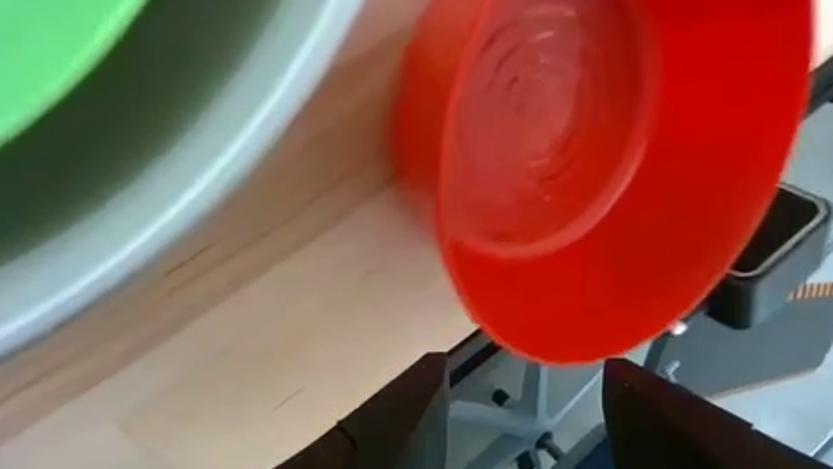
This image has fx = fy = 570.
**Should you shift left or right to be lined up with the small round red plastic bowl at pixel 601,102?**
right

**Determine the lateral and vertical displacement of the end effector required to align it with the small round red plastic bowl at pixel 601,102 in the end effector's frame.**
right by 2.9 centimetres, up by 4.7 centimetres

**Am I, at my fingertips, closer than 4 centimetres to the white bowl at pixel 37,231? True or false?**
false

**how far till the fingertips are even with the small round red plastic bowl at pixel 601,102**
9.0 centimetres

